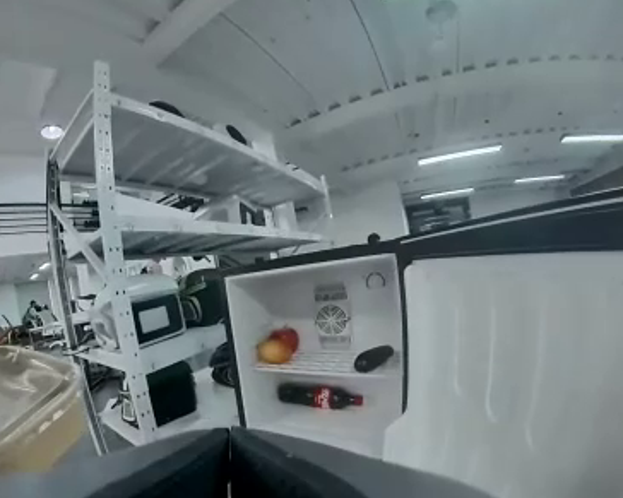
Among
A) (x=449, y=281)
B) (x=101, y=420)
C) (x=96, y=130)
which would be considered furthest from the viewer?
(x=101, y=420)

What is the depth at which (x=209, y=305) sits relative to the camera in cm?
100.5

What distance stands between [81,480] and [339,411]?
718mm

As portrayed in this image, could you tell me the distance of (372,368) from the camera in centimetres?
51.0

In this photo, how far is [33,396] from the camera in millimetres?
95

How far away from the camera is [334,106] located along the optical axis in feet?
9.434

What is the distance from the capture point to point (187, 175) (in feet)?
4.506

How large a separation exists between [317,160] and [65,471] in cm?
429.1

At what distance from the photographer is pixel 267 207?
255.8cm

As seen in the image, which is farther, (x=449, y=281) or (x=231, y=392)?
(x=231, y=392)

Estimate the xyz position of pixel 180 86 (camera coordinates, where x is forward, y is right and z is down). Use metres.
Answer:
(1.669, -0.876, -1.269)

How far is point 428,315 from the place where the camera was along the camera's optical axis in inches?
13.77

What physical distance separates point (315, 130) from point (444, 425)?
3227 mm

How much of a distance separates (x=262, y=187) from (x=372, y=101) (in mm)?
1766

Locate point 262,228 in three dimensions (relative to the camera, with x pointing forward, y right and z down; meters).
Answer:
(1.267, -0.233, -0.104)

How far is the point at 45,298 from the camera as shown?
12.055ft

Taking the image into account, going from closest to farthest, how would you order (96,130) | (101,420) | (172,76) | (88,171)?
(96,130) → (101,420) → (88,171) → (172,76)

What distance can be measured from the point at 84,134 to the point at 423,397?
3.971 feet

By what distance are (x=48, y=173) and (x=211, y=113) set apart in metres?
1.518

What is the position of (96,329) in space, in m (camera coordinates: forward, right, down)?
(0.674, -0.755, 0.266)

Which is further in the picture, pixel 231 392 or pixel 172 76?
pixel 172 76

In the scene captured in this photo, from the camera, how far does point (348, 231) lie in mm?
5537

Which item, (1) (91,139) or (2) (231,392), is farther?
(2) (231,392)
